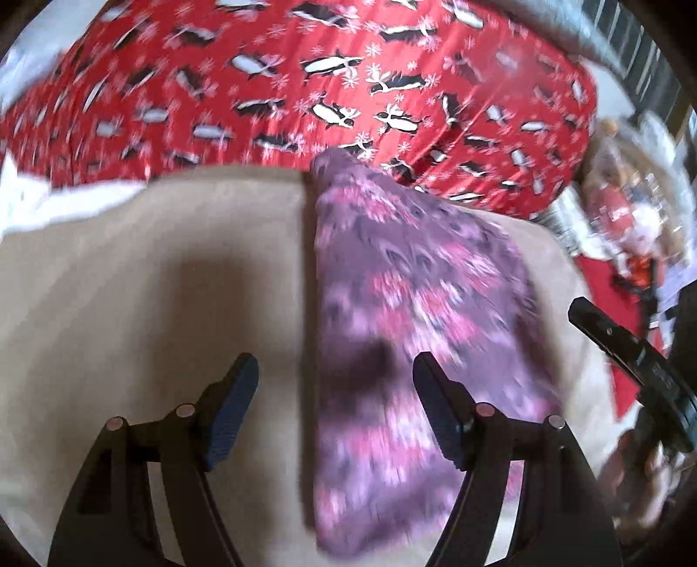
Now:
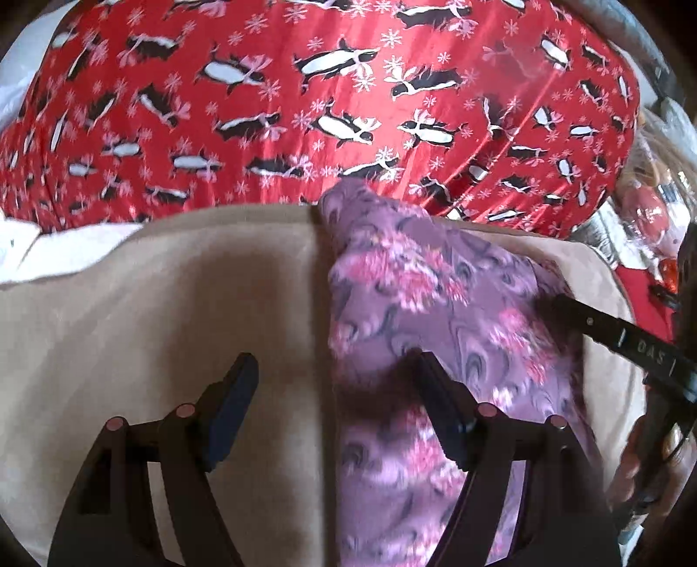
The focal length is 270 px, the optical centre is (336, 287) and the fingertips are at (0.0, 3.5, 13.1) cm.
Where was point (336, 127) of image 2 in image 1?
[326, 113]
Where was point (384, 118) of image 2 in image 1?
[363, 109]
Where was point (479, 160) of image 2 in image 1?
[438, 146]
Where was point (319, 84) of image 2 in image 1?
[317, 80]
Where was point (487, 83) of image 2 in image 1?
[446, 86]
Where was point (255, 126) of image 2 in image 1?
[264, 108]
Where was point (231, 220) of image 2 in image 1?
[234, 176]
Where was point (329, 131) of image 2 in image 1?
[321, 116]
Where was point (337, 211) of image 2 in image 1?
[325, 167]
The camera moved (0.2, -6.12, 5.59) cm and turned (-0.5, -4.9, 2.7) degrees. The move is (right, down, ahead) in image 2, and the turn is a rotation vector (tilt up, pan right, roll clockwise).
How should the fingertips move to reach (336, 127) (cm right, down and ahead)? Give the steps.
In image 1: (326, 113)
Lens distortion: too large to triangulate
Depth by eye ~ 20.6 cm
Right of the camera ~ 0.0 cm
Down from the camera ~ -13.9 cm
Offset = (right, down, depth) - fingertips = (0.0, -13.9, 20.6) - (0.0, 3.5, 13.1) = (0.0, -17.4, 7.5) cm
Would closing now pinch that exact spot? no
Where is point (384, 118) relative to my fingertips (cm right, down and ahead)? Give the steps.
In image 1: (363, 109)
Lens distortion: too large to triangulate
Depth by eye ~ 19.9 cm
Right of the camera ~ 4.2 cm
Down from the camera ~ -14.6 cm
Offset = (right, down, depth) - fingertips = (4.2, -14.6, 19.9) - (0.0, 3.5, 13.1) = (4.2, -18.1, 6.8) cm
Would closing now pinch that exact spot? no
